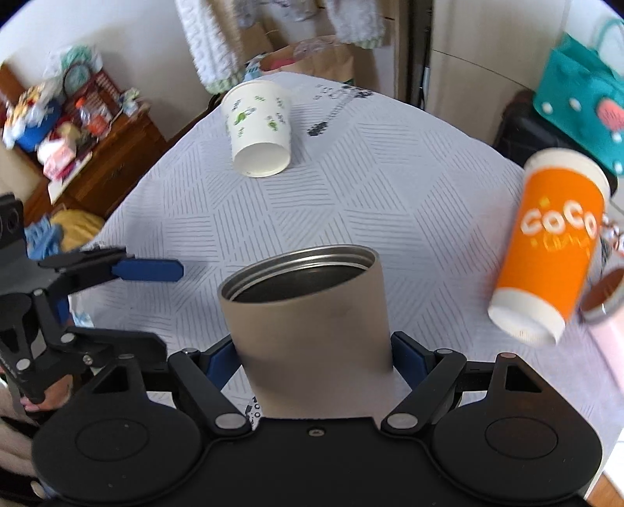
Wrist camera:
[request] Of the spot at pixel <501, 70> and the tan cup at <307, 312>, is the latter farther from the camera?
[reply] no
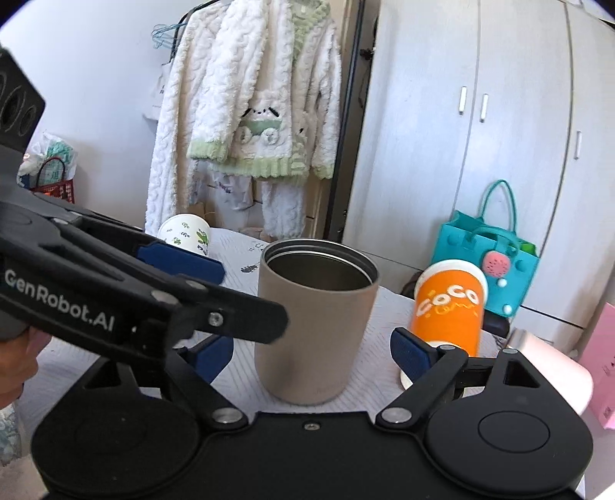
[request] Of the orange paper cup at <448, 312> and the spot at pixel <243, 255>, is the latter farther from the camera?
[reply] yes
